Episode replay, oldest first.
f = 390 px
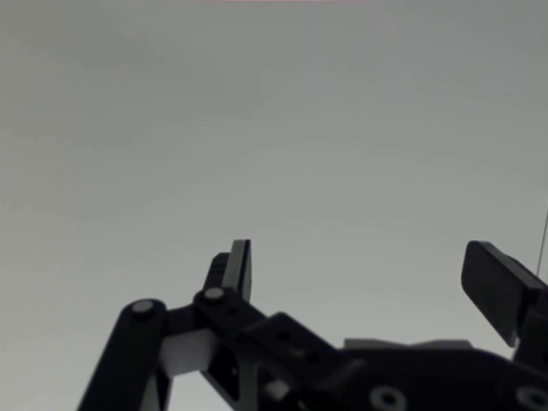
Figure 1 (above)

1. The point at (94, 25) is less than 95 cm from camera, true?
Yes.
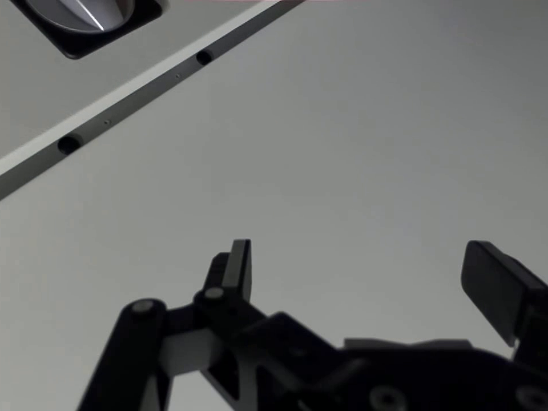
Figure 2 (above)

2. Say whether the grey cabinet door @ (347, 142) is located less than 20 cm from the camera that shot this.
No.
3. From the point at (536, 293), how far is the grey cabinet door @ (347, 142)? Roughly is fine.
~31 cm.
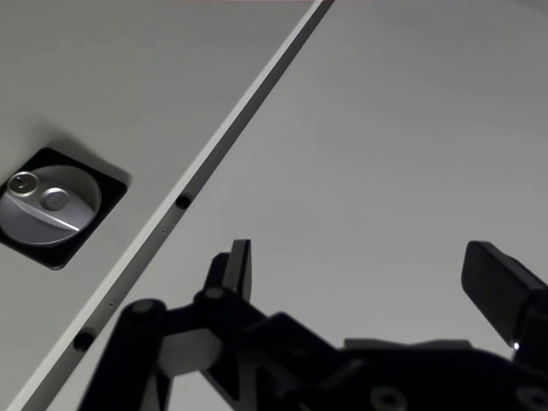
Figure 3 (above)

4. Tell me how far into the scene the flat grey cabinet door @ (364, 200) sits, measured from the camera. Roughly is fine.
~42 cm.
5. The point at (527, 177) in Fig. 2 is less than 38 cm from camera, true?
No.
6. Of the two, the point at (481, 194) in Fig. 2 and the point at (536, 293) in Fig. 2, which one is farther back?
The point at (481, 194) in Fig. 2.
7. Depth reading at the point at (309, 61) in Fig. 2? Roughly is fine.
~41 cm.
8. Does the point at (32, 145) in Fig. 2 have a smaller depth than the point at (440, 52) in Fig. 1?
Yes.
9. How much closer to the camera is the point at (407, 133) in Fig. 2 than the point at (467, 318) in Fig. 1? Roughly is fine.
8 cm.
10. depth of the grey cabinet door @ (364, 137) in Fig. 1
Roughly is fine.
~47 cm.
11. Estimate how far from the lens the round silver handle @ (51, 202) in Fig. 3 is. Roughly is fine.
~33 cm.
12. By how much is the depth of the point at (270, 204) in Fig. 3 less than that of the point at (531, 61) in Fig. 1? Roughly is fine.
11 cm.
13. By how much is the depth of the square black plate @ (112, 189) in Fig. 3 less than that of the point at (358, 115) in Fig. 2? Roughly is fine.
7 cm.
